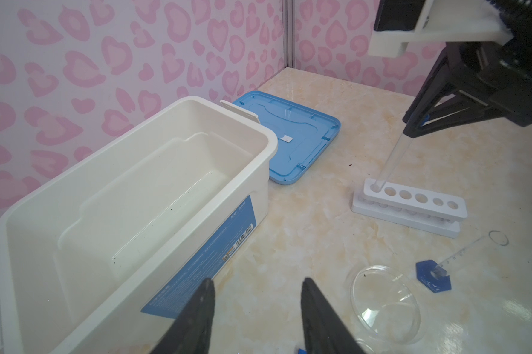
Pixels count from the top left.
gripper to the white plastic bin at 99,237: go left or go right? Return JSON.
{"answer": "left"}
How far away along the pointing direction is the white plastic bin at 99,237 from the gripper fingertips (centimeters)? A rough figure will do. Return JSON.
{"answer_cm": 21}
